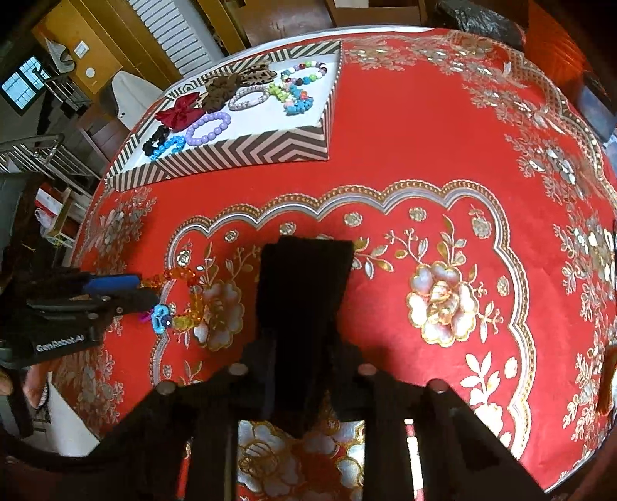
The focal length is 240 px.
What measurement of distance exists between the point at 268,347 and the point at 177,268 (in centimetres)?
13.0

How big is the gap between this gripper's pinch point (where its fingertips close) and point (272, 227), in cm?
7.5

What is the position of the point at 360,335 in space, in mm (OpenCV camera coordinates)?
(35, 40, 124)

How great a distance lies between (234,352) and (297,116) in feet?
0.728

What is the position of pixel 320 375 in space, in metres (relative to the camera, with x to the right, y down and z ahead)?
(0.011, 0.053, 0.103)

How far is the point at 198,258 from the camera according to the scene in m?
0.177

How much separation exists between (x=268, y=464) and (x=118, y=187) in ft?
1.251

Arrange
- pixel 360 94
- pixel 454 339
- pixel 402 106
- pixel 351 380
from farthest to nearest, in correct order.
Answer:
1. pixel 360 94
2. pixel 402 106
3. pixel 454 339
4. pixel 351 380

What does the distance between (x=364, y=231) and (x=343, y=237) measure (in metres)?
0.014

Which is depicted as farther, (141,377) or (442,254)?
(141,377)

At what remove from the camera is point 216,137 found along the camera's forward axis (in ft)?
0.775

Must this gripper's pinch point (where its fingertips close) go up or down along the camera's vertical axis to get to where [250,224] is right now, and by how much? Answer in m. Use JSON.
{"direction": "up", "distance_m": 0.066}

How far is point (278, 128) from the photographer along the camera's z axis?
0.684 feet

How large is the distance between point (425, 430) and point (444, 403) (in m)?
0.011

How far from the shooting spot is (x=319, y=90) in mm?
219

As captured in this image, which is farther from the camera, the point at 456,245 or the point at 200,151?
the point at 200,151

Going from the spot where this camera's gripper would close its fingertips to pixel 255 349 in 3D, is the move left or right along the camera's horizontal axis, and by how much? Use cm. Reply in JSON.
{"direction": "left", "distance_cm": 1.9}

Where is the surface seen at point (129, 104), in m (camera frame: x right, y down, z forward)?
(-0.689, -0.652, 0.612)

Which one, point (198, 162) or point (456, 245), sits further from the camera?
point (198, 162)

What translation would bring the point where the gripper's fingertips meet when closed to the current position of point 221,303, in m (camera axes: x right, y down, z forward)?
(-0.054, -0.009, 0.028)

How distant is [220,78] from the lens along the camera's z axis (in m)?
0.269

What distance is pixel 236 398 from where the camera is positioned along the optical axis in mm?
68

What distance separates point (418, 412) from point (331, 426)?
0.066m

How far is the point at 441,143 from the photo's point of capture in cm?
15.3

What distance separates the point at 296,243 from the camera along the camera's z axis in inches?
5.10

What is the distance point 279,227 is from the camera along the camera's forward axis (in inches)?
6.50

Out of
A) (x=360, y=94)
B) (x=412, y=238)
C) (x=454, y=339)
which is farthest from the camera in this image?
(x=360, y=94)
